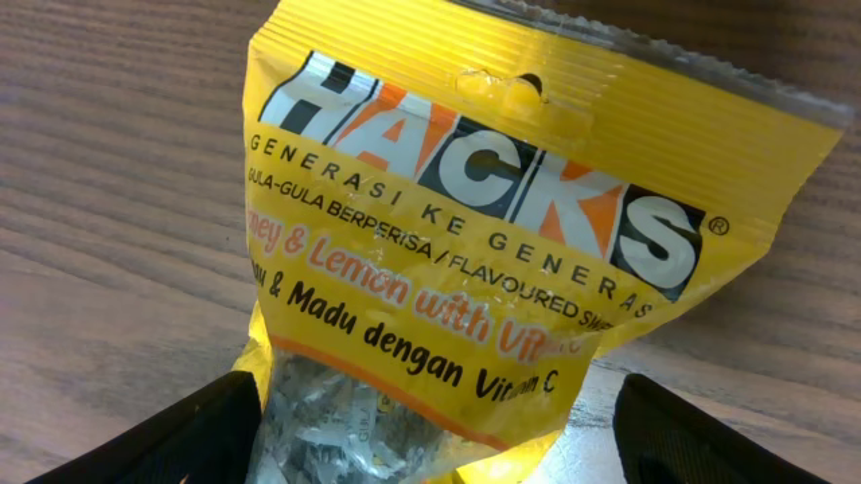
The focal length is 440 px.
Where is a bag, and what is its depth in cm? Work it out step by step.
Location: (528, 174)
Opposite edges: (248, 241), (771, 241)
Apparent span = 771 − 248 = 523 px
Real span ≈ 9.4 cm
Depth = focal length × real span ÷ apparent span = 440 × 9.4 ÷ 523 = 7.9 cm
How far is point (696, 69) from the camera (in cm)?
9.5
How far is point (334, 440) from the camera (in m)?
0.074
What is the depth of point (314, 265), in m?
0.073
